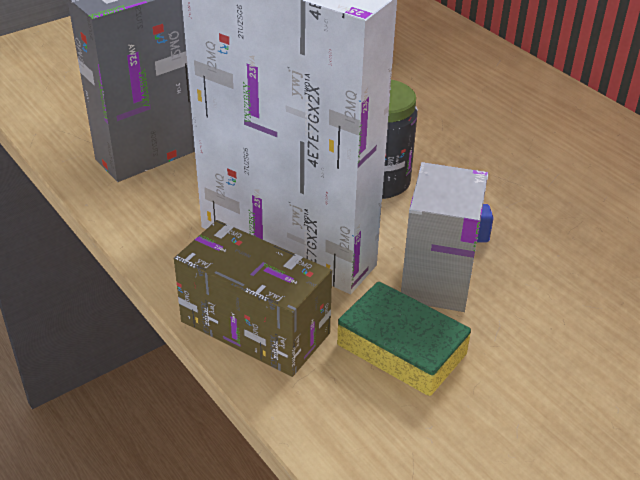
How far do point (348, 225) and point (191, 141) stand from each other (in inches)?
12.10

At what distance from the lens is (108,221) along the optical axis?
3.355 feet

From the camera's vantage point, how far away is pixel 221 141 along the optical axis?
919 millimetres

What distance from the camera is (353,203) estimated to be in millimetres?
865

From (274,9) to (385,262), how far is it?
1.018 feet

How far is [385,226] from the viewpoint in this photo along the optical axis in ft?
3.359

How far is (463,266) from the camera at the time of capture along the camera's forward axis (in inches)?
34.88

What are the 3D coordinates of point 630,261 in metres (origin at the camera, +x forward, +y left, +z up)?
(0.987, -0.330, -0.023)

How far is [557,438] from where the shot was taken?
2.656ft

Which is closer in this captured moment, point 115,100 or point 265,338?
point 265,338

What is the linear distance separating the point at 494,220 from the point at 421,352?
25.5cm

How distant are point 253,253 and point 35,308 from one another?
0.915m

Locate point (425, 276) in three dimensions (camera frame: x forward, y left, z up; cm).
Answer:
(90.6, -10.3, -3.6)

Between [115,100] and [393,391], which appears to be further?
[115,100]

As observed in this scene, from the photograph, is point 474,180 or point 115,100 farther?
point 115,100

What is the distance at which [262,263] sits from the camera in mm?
848

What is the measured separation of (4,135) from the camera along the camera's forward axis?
1.147 meters

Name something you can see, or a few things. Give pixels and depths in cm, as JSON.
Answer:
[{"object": "box", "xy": [254, 296], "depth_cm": 81.8}]
